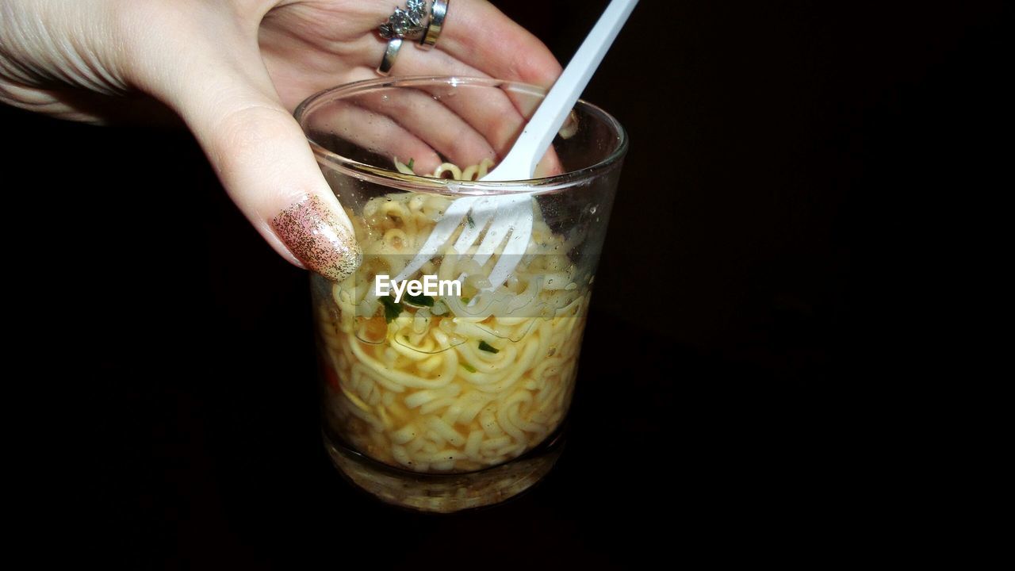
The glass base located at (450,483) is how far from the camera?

Roughly 29.8 centimeters.

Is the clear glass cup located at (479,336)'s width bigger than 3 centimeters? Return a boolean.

True

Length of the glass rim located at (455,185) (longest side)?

Roughly 7.7 centimeters.

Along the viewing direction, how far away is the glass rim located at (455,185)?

Roughly 25.2 centimeters.

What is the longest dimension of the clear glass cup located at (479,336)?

Roughly 11.0 centimeters.

